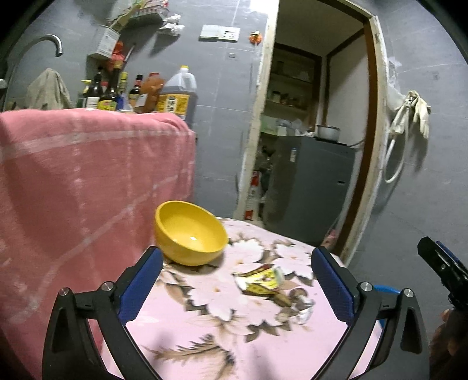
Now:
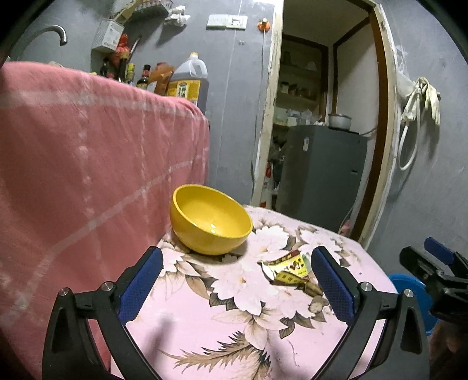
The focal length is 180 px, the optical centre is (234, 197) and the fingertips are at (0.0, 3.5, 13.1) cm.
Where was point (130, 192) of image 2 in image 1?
[118, 211]
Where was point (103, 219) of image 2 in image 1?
[96, 236]
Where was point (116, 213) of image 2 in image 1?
[106, 230]
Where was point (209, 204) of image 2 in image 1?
[190, 218]
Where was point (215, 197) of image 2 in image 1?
[195, 212]
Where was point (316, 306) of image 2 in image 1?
[283, 316]
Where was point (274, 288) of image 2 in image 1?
[245, 298]
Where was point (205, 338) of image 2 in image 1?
[180, 338]
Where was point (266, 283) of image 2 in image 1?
[238, 292]
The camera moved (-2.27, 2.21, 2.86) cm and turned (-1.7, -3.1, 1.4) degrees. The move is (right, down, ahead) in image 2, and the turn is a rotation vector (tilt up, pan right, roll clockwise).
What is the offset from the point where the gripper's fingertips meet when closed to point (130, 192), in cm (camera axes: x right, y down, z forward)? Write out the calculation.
In image 1: (118, 211)
Lens distortion: too large to triangulate
Depth by eye ≈ 18.5 cm
Right of the camera ≈ -12.1 cm
Down from the camera ≈ -0.6 cm
Offset = (right, down, depth) - fingertips = (-12.1, -0.6, 18.5) - (0.0, 3.5, 13.1) = (-12.1, -4.1, 5.4) cm
Between the fingers? no
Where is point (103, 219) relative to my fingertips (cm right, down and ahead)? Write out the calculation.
In image 1: (96, 236)
Lens distortion: too large to triangulate
Depth by eye ≈ 13.9 cm
Right of the camera ≈ -12.6 cm
Down from the camera ≈ 2.2 cm
Offset = (right, down, depth) - fingertips = (-12.6, 2.2, 13.9) - (0.0, 3.5, 13.1) = (-12.6, -1.3, 0.8) cm
Between the fingers? no
